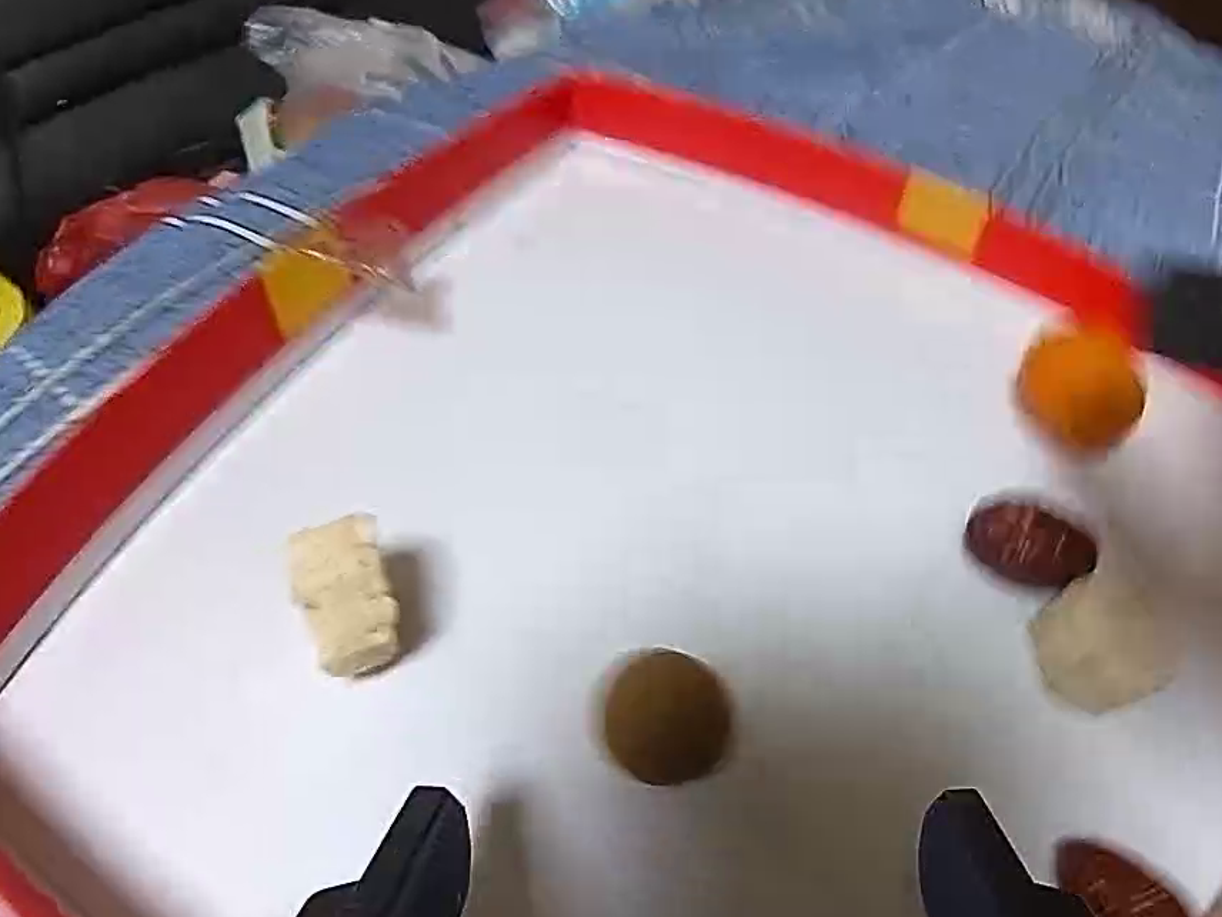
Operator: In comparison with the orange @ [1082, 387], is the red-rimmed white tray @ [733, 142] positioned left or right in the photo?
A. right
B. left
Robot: B. left
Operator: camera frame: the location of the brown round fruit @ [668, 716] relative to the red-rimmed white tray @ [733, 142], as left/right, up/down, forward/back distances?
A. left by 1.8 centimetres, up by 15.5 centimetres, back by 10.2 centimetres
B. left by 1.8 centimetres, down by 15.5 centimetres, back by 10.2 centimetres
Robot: B. left by 1.8 centimetres, down by 15.5 centimetres, back by 10.2 centimetres
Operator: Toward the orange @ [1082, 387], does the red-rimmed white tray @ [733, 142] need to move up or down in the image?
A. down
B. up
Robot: A. down
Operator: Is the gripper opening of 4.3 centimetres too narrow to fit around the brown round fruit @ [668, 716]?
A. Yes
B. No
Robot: B. No
